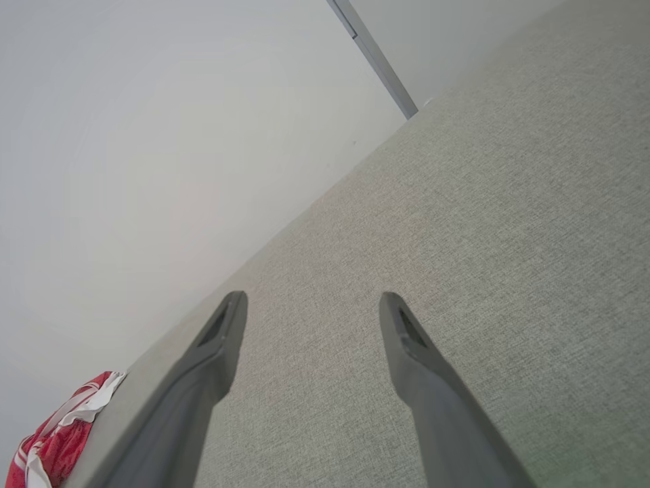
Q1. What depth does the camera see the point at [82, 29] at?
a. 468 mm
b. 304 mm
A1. a

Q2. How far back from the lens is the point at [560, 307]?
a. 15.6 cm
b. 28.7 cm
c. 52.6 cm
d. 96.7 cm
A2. a

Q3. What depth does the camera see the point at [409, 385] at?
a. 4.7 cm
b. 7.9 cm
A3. b

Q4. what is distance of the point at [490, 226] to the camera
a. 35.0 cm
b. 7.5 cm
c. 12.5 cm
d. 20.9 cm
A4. d

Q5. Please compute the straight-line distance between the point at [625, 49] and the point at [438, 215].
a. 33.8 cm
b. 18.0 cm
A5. b

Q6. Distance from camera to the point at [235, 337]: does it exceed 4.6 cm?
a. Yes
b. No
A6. a

